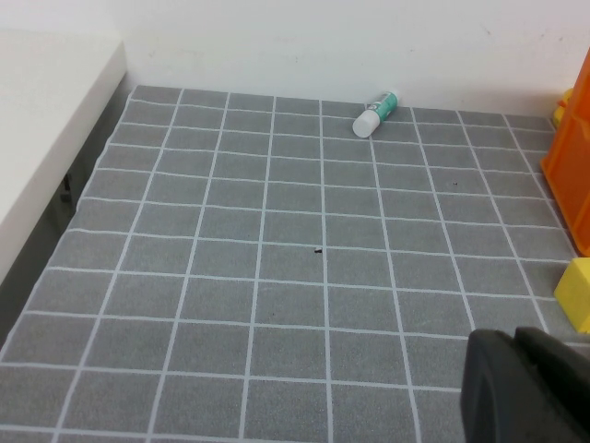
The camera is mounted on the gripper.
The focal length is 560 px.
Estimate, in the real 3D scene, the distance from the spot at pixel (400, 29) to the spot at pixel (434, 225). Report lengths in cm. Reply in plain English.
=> Close to 20 cm.
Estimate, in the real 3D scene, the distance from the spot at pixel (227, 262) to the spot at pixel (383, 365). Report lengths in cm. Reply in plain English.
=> Close to 12 cm.
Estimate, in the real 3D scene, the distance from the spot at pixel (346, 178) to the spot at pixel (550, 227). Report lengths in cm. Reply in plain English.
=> Close to 17 cm.
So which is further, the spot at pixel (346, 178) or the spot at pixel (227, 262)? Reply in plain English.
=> The spot at pixel (346, 178), it's more distant.
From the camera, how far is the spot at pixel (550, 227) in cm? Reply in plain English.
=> That's 44 cm.
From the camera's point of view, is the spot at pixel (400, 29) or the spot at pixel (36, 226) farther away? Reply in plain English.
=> The spot at pixel (400, 29).
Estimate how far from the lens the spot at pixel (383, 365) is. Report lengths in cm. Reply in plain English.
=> Close to 33 cm.
